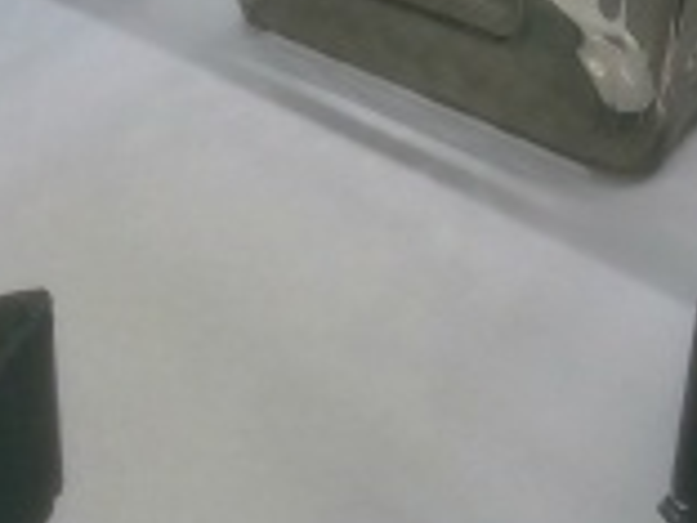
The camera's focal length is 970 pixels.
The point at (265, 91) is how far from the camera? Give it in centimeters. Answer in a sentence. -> From the lens, the point at (265, 91) is about 30.2 centimeters away.
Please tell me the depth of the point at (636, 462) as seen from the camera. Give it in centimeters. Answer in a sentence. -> The range from the camera to the point at (636, 462) is 20.2 centimeters.
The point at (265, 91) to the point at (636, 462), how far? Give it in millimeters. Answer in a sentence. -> A straight line from the point at (265, 91) to the point at (636, 462) would be 161 millimeters long.
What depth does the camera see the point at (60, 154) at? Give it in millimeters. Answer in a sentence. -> Seen from the camera, the point at (60, 154) lies at a depth of 293 millimeters.
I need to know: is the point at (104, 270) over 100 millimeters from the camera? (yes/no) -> yes
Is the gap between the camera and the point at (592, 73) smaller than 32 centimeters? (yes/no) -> yes
